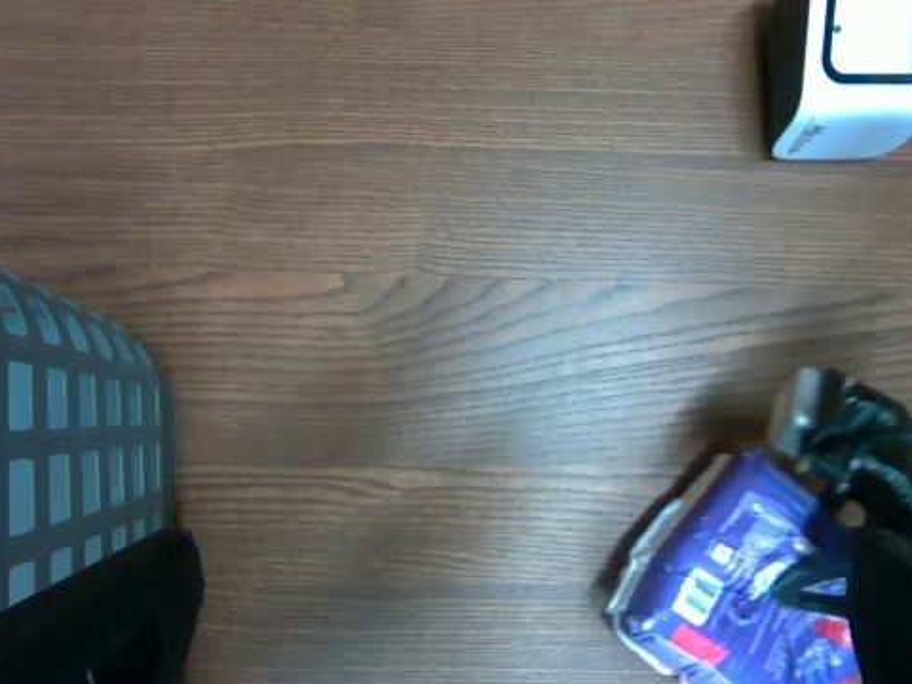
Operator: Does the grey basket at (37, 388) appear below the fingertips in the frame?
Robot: No.
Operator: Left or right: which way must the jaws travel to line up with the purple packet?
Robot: Right.
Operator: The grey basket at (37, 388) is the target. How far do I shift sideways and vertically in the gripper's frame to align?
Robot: Left: 18.0 cm; down: 4.4 cm.
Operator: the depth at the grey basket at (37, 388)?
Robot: About 23.1 cm.
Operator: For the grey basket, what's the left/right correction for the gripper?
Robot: Left: 18.0 cm.
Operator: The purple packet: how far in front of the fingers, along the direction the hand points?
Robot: About 16.1 cm.
